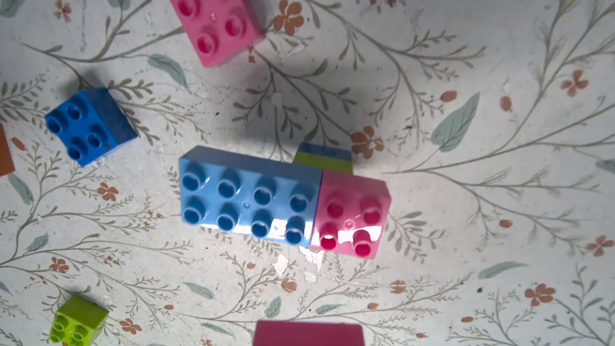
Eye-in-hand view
**If someone meant to list the dark blue lego brick at <88, 122> and the pink square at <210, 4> from left to right but mistakenly went right to left, which would they name first, the pink square or the dark blue lego brick at <88, 122>? Format: JSON**
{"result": "the pink square"}

**Rotate the picture 90 degrees anticlockwise: which edge, top or bottom, is the pink square now closer to? Format: JSON**
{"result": "bottom"}

